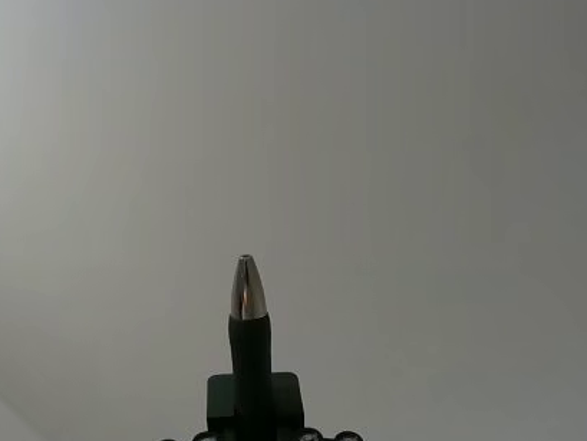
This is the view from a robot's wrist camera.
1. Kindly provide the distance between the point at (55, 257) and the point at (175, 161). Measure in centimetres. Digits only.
21.0
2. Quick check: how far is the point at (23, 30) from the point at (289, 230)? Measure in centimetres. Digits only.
23.9
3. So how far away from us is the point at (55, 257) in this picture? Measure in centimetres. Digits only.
52.9
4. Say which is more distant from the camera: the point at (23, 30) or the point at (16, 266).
point at (16, 266)
